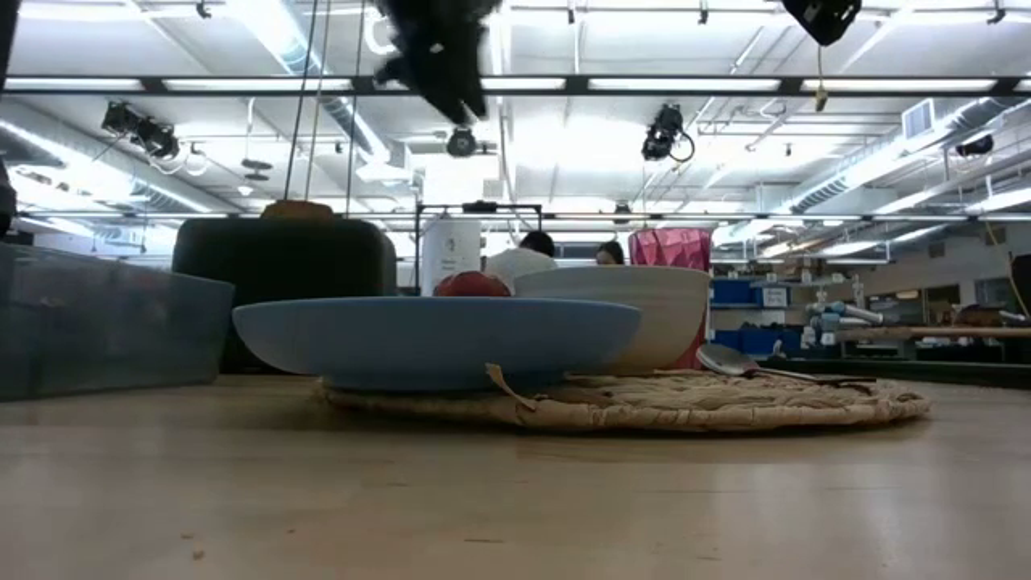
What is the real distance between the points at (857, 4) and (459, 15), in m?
0.296
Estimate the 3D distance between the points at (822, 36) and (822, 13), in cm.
2.0
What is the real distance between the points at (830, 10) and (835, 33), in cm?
2.7
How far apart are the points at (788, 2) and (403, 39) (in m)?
0.330
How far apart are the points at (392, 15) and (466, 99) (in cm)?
9.8
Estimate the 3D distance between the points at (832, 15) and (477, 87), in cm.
29.7
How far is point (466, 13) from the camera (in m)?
0.415
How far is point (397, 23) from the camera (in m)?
0.479
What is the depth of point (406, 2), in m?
0.465
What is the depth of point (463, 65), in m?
0.484
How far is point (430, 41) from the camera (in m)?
0.496
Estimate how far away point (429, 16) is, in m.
0.470
